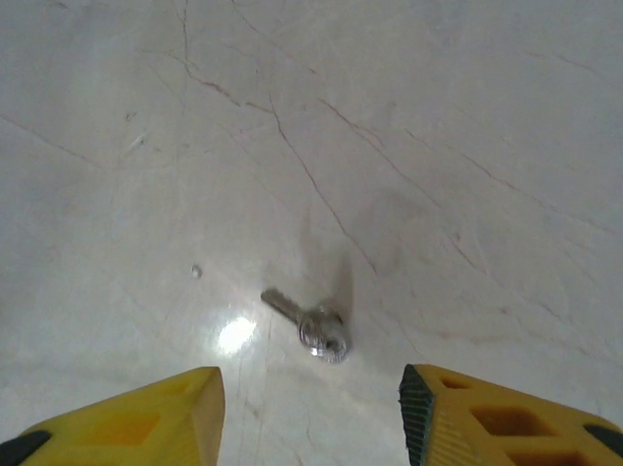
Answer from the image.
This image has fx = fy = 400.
more distant of the spot at pixel <514, 184> / the spot at pixel <265, 345>: the spot at pixel <265, 345>
distance camera to the spot at pixel <394, 95>: 118mm
the spot at pixel <83, 400> distance from viewpoint: 160mm
the spot at pixel <238, 249> distance from lens: 136mm
greater camera distance (the spot at pixel <557, 191>, the spot at pixel <265, 462>): the spot at pixel <265, 462>
Distance (the spot at pixel <557, 191>, the spot at pixel <394, 95>): 52mm
